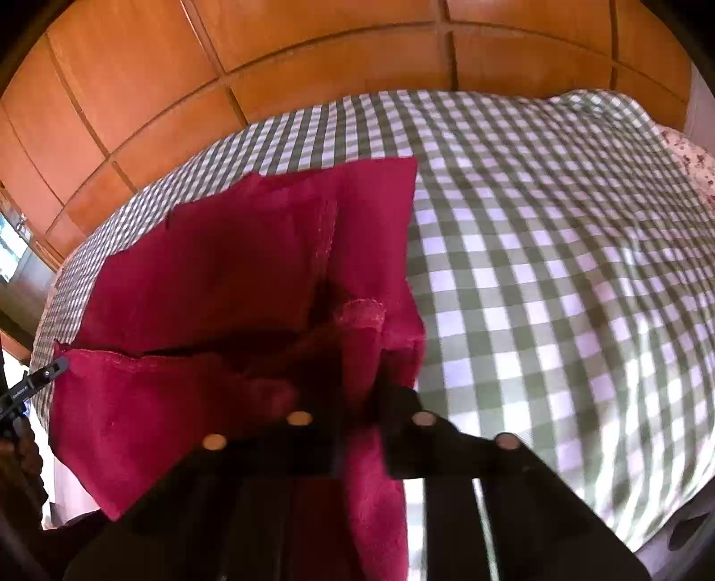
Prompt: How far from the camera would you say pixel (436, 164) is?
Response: about 24.1cm

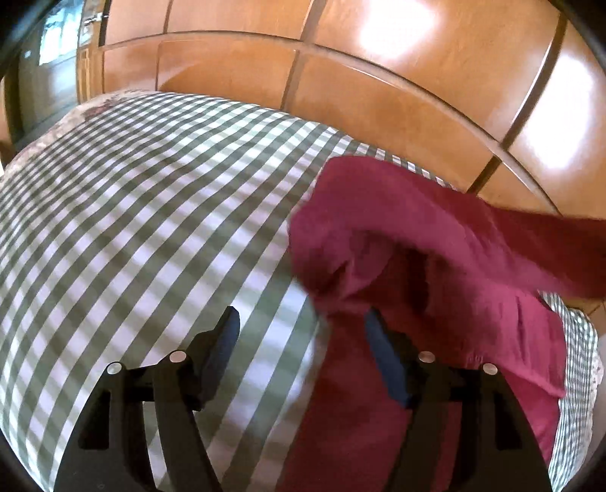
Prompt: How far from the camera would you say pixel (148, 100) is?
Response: about 30.2cm

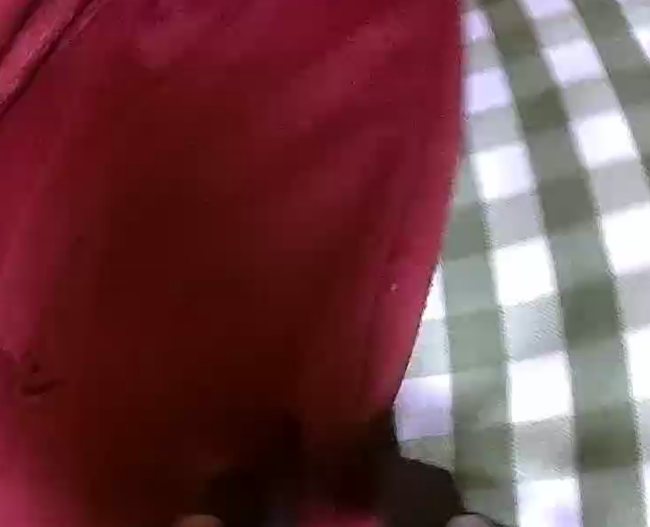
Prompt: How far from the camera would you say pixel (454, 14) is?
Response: about 16.2cm

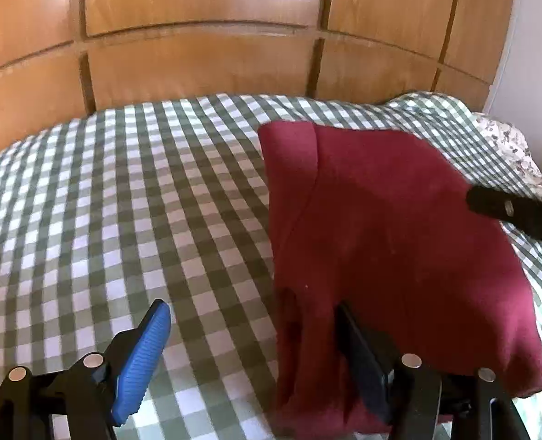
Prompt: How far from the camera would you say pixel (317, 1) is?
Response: about 37.3cm

